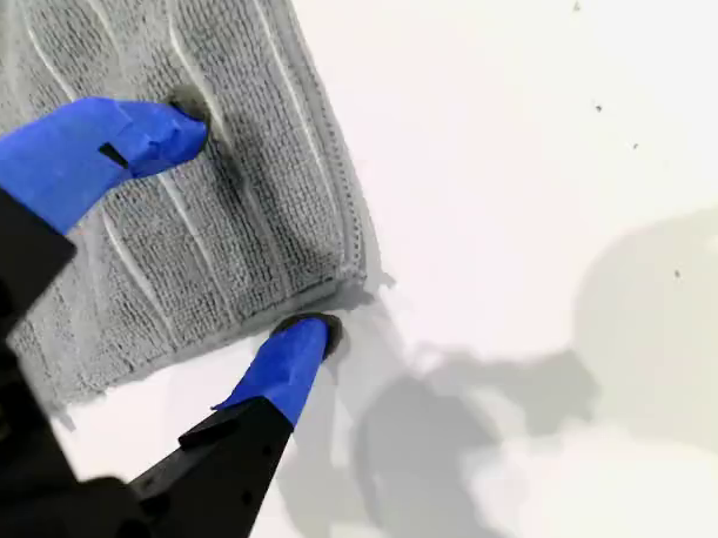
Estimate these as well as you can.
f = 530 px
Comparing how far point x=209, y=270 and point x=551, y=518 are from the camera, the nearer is point x=551, y=518.
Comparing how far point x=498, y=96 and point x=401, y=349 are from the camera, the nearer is point x=498, y=96.
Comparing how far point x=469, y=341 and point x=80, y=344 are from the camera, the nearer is point x=469, y=341.
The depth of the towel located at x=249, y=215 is 6 in.
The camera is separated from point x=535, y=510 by 6 in.
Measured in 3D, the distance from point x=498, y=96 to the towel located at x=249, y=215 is 3 in.
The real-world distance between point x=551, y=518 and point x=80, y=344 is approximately 7 in.
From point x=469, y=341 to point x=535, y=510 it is 2 in.
